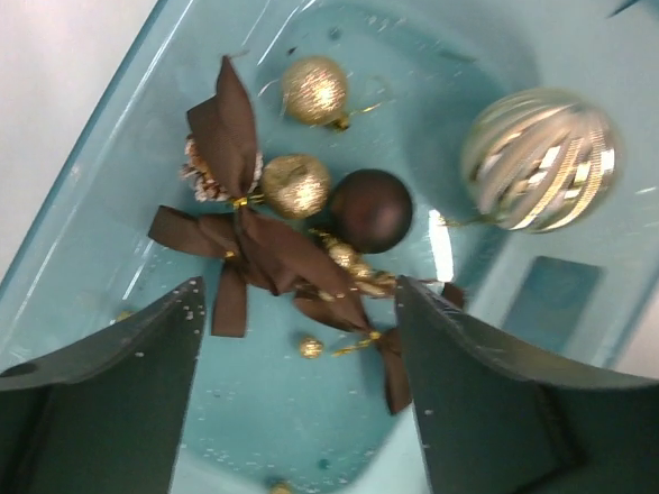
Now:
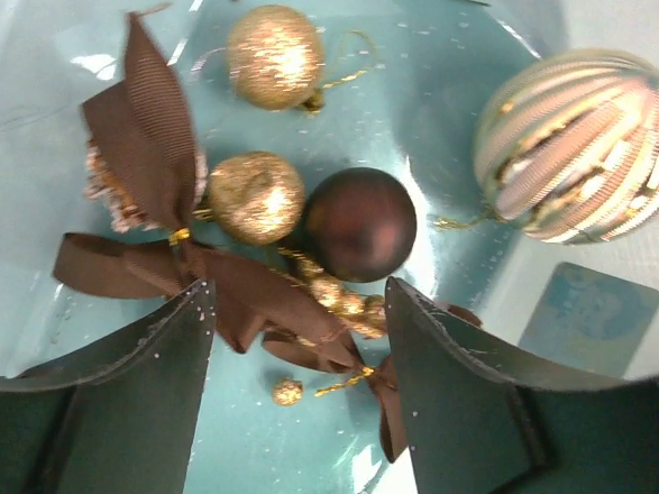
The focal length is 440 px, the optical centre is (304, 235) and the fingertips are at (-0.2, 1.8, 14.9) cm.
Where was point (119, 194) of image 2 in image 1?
[203, 172]
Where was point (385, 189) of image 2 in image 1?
[389, 183]
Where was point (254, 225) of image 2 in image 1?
[292, 200]
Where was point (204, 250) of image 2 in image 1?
[256, 216]
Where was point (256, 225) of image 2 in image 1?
[293, 201]
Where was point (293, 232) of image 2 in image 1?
[321, 212]
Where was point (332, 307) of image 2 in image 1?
[347, 267]
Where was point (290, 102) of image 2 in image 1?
[323, 119]
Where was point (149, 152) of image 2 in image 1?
[227, 143]
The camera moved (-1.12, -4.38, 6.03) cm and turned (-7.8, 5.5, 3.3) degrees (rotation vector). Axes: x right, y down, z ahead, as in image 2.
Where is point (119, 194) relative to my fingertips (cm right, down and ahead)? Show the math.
Match in image 1: (203, 172)
Lens distortion: small
With the camera's turn undone = (203, 172) rotated by (7.8, -5.5, -3.3) degrees = (148, 114)
Shift in y = 114 − 194 = -80 px
Pixels from centre = 114 − 235 = -121 px
Depth = (focal length × move down − pixels from centre × move ahead) ÷ shift = (440 × (-4.38) − (-121) × 6.03) ÷ (-80) = (-1927.2 − (-729.63)) ÷ (-80) = -1197.57 ÷ (-80) = 15.0 cm
Right of the camera = (x − centre x) × depth ÷ focal length = (119 − 304) × 15.0 ÷ 440 = -6.3 cm
Down from the camera = (y − centre y) × depth ÷ focal length = (194 − 235) × 15.0 ÷ 440 = -1.4 cm
From the fingertips = (right, down, depth) − fingertips = (-6.3, -1.4, 15.0) − (-0.2, 1.8, 14.9) = (-6.1, -3.2, 0.1) cm
Between the fingers? no
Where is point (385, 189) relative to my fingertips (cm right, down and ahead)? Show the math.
Match in image 1: (389, 183)
Lens distortion: small
With the camera's turn undone = (389, 183) rotated by (7.8, -5.5, -3.3) degrees = (343, 118)
Shift in y = 118 − 189 = -71 px
Pixels from centre = 118 − 235 = -117 px
Depth = (focal length × move down − pixels from centre × move ahead) ÷ shift = (440 × (-4.38) − (-117) × 6.03) ÷ (-71) = (-1927.2 − (-705.51)) ÷ (-71) = -1221.69 ÷ (-71) = 17.2 cm
Right of the camera = (x − centre x) × depth ÷ focal length = (385 − 304) × 17.2 ÷ 440 = 3.2 cm
Down from the camera = (y − centre y) × depth ÷ focal length = (189 − 235) × 17.2 ÷ 440 = -1.8 cm
From the fingertips = (right, down, depth) − fingertips = (3.2, -1.8, 17.2) − (-0.2, 1.8, 14.9) = (3.4, -3.6, 2.3) cm
Between the fingers? no
